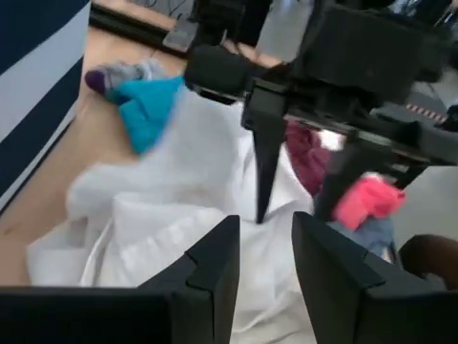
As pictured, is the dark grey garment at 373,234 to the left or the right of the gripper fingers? Right
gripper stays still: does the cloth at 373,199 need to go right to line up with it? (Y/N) N
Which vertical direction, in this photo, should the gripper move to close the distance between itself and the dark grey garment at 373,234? Down
